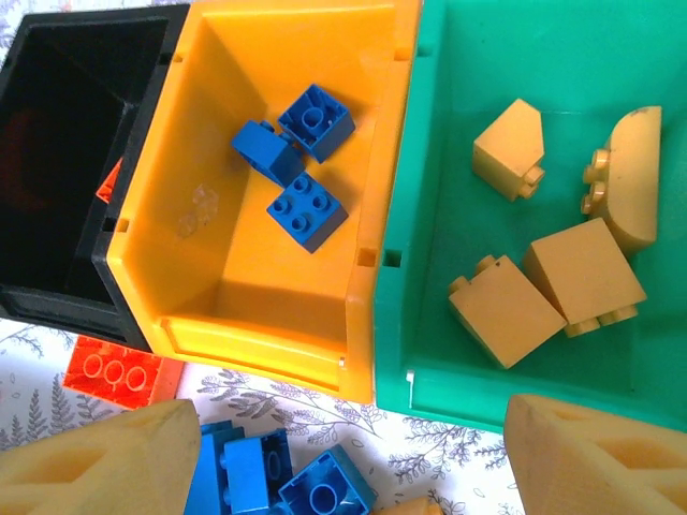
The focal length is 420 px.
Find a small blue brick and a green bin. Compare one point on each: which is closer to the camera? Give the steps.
Small blue brick: at (318, 120), depth ≈ 24.8 cm
Green bin: at (590, 61), depth ≈ 18.5 cm
Comparison: 18.5 < 24.8
Answer: green bin
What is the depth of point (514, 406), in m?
0.089
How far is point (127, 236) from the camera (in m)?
0.184
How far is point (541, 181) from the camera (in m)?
0.220
